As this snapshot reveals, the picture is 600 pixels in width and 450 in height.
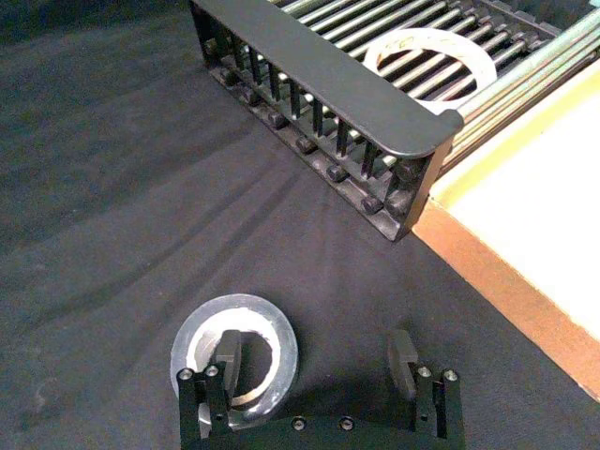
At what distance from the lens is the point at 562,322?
16.5 centimetres

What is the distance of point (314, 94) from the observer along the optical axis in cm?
16.9

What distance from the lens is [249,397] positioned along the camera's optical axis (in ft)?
0.532

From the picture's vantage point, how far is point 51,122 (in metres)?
0.288

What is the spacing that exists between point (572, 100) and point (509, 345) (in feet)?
0.578

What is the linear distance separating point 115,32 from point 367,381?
0.373 metres

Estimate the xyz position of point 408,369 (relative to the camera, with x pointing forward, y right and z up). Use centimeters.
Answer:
(15.8, 4.6, -6.0)

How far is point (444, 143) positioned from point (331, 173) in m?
0.094

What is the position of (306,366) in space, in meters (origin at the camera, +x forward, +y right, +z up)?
(0.187, 0.002, -0.069)

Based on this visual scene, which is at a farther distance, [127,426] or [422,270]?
[422,270]

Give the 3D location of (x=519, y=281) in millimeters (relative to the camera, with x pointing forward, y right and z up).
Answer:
(174, 104, -24)

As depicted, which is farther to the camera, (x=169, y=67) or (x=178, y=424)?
(x=169, y=67)

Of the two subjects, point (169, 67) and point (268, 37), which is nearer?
point (268, 37)

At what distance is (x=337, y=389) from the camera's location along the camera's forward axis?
18.0cm

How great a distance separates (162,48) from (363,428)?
0.344 metres

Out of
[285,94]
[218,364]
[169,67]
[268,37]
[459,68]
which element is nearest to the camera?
[218,364]

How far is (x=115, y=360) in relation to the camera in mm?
193

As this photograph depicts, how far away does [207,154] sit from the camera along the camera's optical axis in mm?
262

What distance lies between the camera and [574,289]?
199mm

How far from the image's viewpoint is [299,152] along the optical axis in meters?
0.253

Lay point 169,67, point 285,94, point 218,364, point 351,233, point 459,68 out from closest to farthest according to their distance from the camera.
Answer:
point 218,364 < point 351,233 < point 285,94 < point 459,68 < point 169,67

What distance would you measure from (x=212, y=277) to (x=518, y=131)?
195 millimetres

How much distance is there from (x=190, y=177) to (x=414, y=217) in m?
0.149
